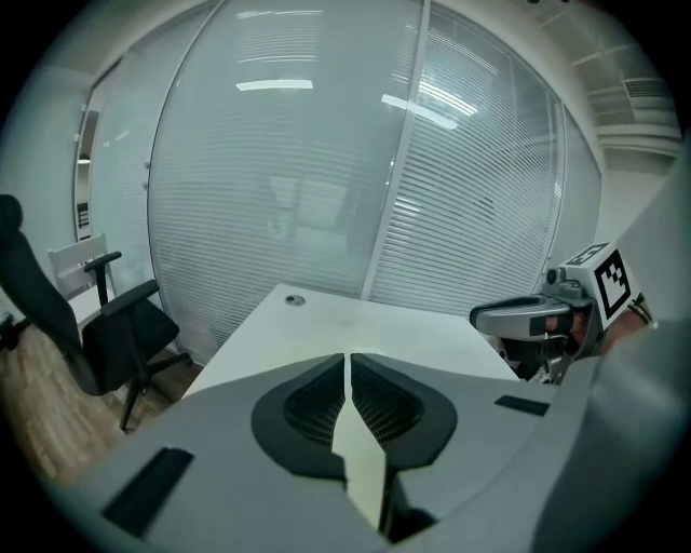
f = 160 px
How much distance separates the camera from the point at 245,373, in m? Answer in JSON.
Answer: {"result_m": 0.239}
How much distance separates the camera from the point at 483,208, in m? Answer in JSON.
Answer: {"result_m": 0.517}
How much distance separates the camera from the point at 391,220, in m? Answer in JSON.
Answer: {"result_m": 0.538}
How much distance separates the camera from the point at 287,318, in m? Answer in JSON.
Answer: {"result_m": 0.414}
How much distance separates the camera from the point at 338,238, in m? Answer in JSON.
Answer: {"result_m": 0.548}
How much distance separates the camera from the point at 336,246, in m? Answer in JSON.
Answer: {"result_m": 0.558}
